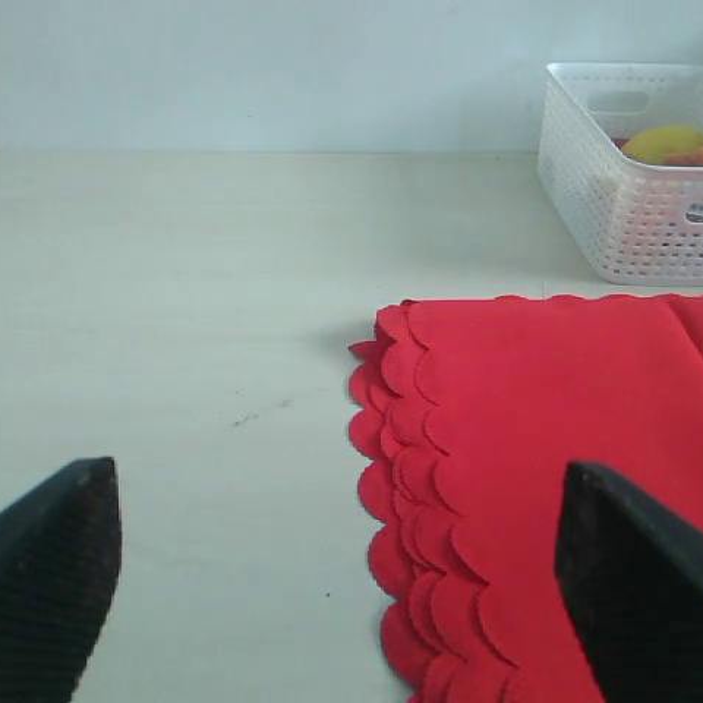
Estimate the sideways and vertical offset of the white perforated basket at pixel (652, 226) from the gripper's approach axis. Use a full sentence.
The in-plane displacement from the gripper axis to the white perforated basket at pixel (652, 226) amounts to 19.6 cm right and 3.4 cm down.
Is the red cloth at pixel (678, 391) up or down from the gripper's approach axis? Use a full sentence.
For pointing at the red cloth at pixel (678, 391), the required vertical shift in the end effector's frame is down.
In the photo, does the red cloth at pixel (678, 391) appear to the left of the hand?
No
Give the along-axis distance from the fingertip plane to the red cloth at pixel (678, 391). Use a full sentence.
The remaining forward travel before the fingers are even with the red cloth at pixel (678, 391) is 24.6 cm.
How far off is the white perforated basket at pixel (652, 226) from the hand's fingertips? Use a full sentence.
Measured from the fingertips, the white perforated basket at pixel (652, 226) is 40.0 cm away.
